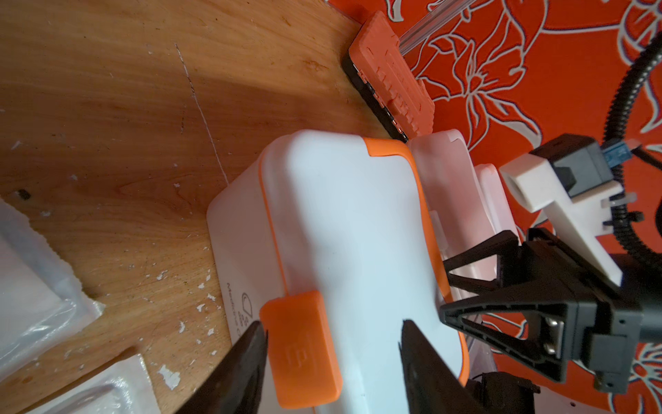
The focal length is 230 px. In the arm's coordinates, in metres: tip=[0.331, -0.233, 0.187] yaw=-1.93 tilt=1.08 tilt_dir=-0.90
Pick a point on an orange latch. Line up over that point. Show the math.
Orange latch: pixel (301, 344)
Spot straight below the gripper: (314, 329)
Error right in the image ≈ -0.002 m
Error up in the image ≈ -0.005 m
Image right, in the arm's axes = (cos(yaw), sin(yaw)) = (cos(-1.93), sin(-1.93)) = (-0.352, -0.936)
Image up, in the arm's axes = (-sin(yaw), cos(yaw)) = (0.936, -0.352)
Move = error right × image right + error up × image up = -0.002 × (-0.352, -0.936) + (-0.005) × (0.936, -0.352) = (-0.004, 0.004) m
Goal = tip + move = (0.331, -0.233) + (-0.004, 0.004) = (0.327, -0.229) m
Length of the move = √((-0.004)² + 0.004²) = 0.006 m
Lined up to begin with (within 0.02 m)? 0.006 < 0.02, so yes
